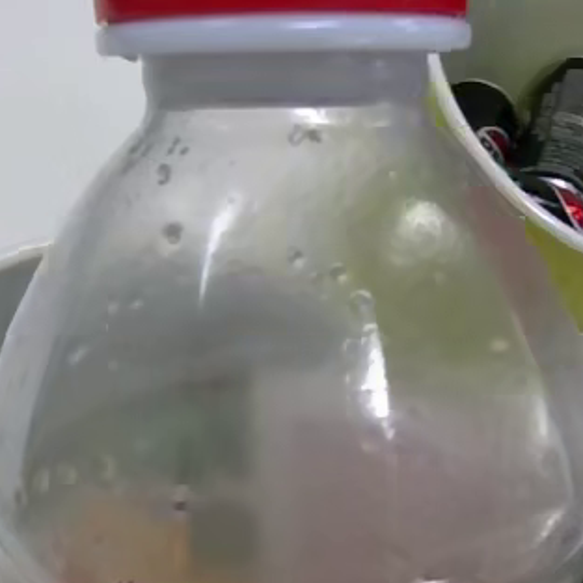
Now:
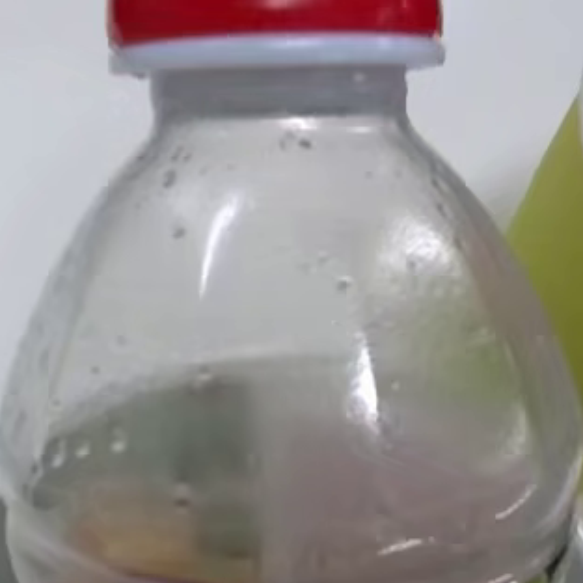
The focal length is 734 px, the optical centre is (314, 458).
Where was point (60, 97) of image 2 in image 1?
out of view
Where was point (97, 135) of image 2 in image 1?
out of view
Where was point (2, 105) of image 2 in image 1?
out of view
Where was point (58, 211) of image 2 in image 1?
out of view
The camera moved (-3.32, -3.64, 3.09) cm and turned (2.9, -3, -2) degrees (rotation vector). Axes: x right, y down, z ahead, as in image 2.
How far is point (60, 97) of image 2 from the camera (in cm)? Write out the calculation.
Same point in image 1: out of view, so can't triangulate
Depth ≈ 43.9 cm
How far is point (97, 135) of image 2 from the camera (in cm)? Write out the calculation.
Same point in image 1: out of view, so can't triangulate
Depth ≈ 43.7 cm
